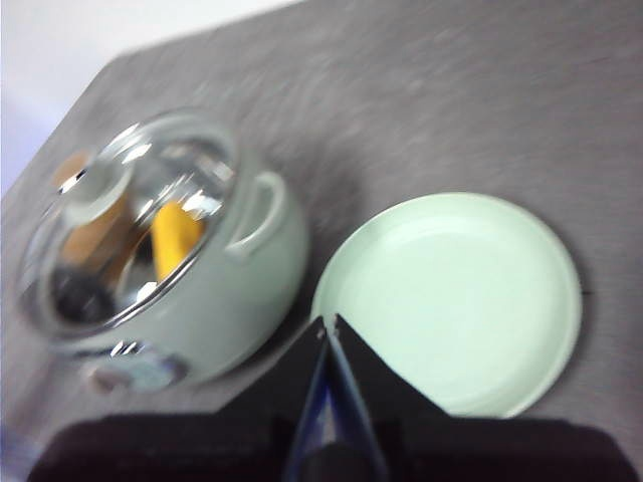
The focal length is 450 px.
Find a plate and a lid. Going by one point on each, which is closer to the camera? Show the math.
Plate: at (456, 283), depth: about 36.6 cm
Lid: at (131, 218), depth: about 48.0 cm
Compare the depths: 36.6 < 48.0
Answer: plate
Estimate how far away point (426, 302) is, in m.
0.37
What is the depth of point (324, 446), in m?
0.09
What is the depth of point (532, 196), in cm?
38.2
